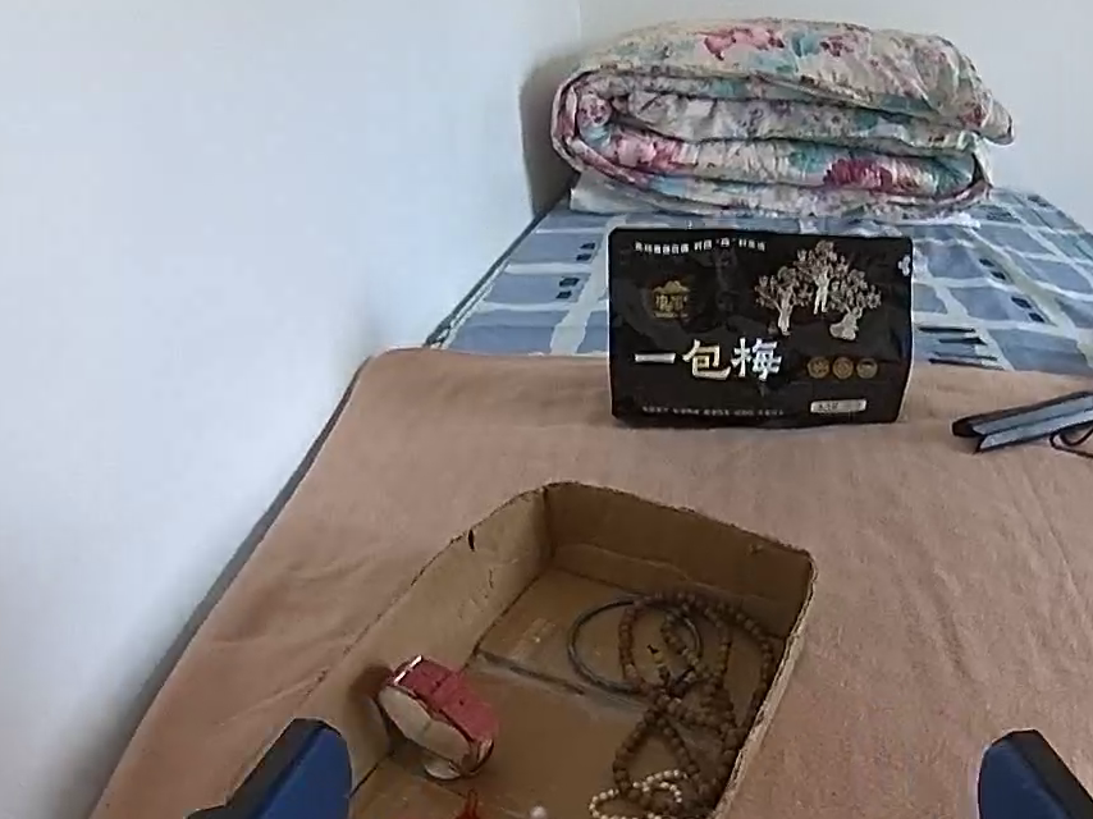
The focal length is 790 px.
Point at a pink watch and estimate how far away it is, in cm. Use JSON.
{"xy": [439, 713], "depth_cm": 31.6}
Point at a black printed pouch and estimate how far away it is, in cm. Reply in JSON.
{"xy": [760, 326], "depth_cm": 57.8}
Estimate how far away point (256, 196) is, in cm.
48.1
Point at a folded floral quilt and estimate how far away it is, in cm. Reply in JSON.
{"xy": [771, 132], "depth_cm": 112.5}
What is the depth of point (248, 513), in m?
0.507
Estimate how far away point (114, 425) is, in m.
0.364
